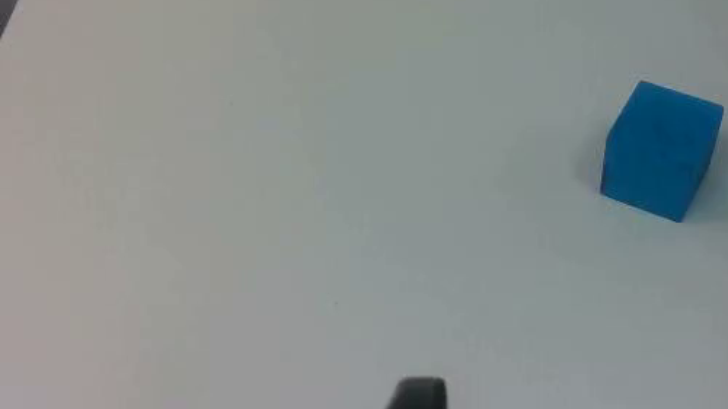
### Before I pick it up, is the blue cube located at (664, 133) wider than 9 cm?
No.

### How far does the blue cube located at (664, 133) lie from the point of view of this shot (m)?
0.470

